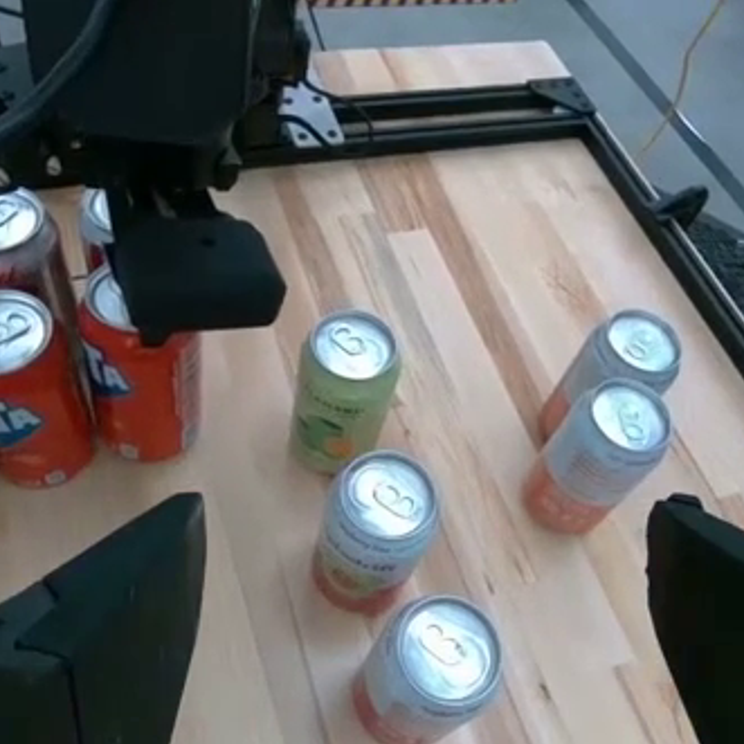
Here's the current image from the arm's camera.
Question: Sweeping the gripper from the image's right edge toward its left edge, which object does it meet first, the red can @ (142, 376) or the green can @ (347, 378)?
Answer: the green can

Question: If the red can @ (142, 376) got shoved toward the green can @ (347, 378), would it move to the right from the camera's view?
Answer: yes

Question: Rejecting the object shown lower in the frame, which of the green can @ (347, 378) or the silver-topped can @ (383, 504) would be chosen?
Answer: the green can

